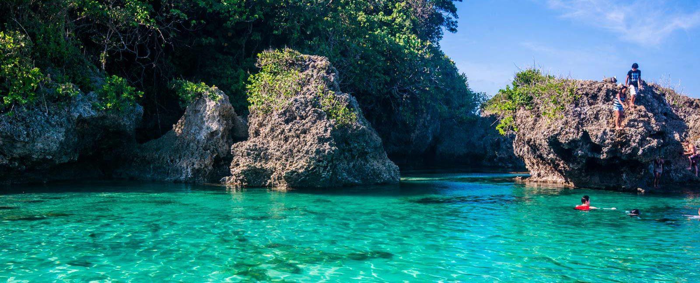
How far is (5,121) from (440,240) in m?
12.3

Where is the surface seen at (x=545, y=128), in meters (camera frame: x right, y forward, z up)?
(6.41, 16.78, 0.44)

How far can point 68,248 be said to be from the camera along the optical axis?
7191 mm

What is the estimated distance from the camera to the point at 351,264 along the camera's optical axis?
6.64 m

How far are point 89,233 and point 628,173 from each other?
1513 centimetres

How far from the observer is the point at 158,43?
19.4 metres

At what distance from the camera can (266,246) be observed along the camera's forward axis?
757 cm

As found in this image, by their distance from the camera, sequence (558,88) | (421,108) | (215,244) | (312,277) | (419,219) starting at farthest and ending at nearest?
(421,108) > (558,88) > (419,219) > (215,244) > (312,277)

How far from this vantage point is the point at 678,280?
598 cm

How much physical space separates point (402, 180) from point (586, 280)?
47.2ft

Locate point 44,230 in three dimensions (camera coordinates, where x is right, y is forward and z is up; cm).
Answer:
(-501, 839, -146)

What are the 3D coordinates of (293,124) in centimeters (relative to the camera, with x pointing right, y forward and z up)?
(-177, 1599, 54)

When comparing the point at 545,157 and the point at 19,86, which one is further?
the point at 545,157

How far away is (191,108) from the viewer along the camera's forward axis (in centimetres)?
1783

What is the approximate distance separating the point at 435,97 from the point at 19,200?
69.3 feet

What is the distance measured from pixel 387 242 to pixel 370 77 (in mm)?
15962

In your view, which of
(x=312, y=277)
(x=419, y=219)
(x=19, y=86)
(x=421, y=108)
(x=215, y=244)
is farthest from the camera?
(x=421, y=108)

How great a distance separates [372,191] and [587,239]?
7.74 meters

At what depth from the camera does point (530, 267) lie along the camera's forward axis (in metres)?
6.55

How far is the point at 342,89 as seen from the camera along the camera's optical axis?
23016mm

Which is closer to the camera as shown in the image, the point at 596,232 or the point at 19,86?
the point at 596,232

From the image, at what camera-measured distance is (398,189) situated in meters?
16.0

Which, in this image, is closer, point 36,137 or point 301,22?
point 36,137
